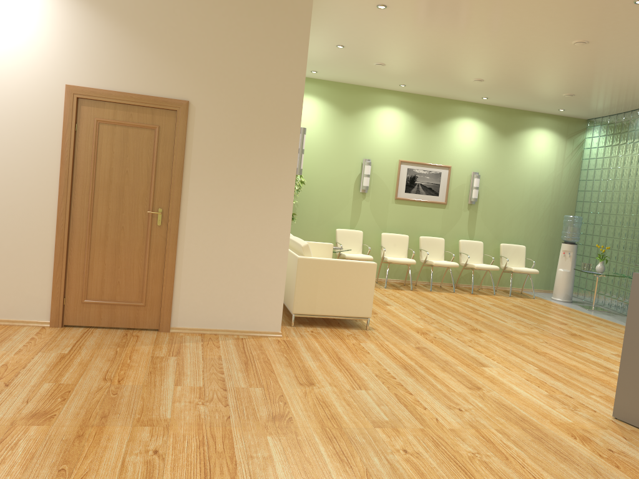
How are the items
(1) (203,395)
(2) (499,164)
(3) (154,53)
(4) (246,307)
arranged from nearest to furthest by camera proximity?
(1) (203,395)
(3) (154,53)
(4) (246,307)
(2) (499,164)

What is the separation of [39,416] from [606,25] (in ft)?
19.3

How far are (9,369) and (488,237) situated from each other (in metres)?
8.39

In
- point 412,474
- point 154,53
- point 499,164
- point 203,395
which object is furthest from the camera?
point 499,164

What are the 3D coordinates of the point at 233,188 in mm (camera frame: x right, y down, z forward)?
(-801, -477, 5131)

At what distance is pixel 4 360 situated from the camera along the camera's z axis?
3953 millimetres

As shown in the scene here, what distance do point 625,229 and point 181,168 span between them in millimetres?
7537

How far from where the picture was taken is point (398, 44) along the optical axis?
6828 millimetres

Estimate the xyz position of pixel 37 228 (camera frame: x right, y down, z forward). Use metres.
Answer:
(-2.45, -0.09, 4.80)

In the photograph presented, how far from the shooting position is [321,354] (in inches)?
193

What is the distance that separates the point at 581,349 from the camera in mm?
6137

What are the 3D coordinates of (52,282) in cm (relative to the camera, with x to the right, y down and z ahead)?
(-235, 38, 487)

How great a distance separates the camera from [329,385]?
413 cm

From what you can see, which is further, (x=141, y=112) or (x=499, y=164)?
(x=499, y=164)

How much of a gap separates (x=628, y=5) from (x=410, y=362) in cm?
372

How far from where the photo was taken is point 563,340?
650cm

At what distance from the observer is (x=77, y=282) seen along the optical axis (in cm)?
493

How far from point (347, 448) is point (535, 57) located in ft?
18.3

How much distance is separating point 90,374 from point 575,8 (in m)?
5.16

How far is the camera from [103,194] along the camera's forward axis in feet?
16.1

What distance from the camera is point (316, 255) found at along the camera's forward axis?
7.82 m

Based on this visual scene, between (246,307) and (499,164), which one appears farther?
(499,164)

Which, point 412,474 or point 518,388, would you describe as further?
point 518,388
